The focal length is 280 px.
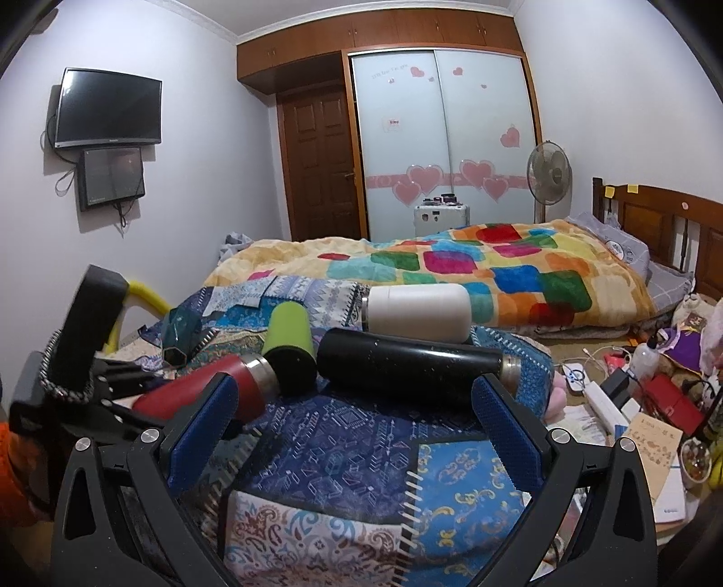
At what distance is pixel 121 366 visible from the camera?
0.564 feet

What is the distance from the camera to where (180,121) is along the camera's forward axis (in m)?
1.31

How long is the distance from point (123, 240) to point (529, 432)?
1615 millimetres

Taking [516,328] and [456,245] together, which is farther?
[456,245]

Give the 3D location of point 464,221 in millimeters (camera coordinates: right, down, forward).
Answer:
(729, -516, 1688)

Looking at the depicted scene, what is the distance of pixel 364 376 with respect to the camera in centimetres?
27.2

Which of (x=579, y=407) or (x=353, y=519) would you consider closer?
(x=353, y=519)

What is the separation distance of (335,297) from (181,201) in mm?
1469

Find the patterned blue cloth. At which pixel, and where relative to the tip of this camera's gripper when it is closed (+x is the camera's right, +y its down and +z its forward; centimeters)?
(362,434), offset (0.7, 8.9, 11.1)

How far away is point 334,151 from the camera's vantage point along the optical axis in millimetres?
2551

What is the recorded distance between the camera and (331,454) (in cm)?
21.7

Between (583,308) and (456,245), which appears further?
(456,245)

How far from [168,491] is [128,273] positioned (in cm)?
154.9

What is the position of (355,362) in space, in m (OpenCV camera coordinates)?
(0.002, 0.063, 0.275)

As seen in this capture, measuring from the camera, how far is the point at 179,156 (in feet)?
4.53

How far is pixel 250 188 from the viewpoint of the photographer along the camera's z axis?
7.468 ft

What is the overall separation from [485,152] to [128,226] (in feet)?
7.99

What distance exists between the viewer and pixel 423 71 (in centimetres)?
161.4
